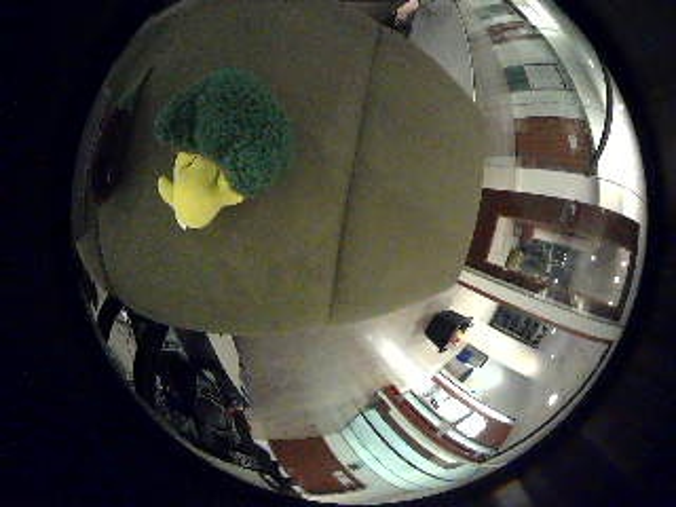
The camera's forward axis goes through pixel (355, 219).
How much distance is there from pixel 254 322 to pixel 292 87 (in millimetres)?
393

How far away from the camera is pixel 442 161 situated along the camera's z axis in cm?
36.7

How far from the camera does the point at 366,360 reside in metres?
1.100

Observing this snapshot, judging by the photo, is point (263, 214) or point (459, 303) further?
point (459, 303)

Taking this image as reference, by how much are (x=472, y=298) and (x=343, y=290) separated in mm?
2863

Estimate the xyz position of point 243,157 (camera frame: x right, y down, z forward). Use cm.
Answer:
(-8.6, -4.4, 9.7)

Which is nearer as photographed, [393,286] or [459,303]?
[393,286]

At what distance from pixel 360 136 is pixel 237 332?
42.2 centimetres

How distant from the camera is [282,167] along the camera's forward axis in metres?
0.133

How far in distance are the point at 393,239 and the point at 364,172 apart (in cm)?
15.6

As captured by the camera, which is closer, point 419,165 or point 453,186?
point 419,165

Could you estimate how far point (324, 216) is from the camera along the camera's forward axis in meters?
0.246

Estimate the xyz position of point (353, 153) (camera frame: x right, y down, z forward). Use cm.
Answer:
(-0.7, -10.5, 25.0)

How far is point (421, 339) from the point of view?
1515mm

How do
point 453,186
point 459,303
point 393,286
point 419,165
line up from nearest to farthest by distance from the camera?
point 419,165
point 393,286
point 453,186
point 459,303

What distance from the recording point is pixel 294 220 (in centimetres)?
22.4

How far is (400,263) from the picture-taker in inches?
14.00

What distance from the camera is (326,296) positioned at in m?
0.276

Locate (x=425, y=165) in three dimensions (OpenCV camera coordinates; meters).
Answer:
(0.156, -0.117, 0.337)

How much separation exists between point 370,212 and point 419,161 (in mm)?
164

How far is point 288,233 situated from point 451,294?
204.7 centimetres

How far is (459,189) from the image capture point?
17.01 inches

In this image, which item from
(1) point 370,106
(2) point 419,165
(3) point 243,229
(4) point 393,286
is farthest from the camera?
(4) point 393,286
